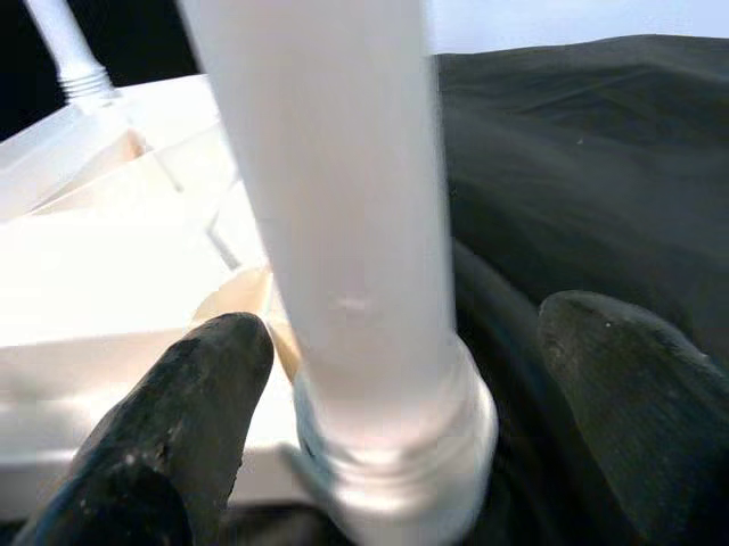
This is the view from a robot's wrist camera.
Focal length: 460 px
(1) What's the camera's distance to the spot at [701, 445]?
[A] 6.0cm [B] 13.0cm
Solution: A
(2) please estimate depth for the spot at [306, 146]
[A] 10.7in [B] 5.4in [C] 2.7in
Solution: C
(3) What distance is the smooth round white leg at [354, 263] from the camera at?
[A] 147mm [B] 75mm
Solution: B
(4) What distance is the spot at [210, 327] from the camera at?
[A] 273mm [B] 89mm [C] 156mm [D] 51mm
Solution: B
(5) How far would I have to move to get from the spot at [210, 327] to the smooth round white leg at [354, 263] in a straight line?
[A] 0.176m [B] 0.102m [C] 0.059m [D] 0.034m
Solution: D
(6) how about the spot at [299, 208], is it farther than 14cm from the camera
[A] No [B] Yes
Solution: A
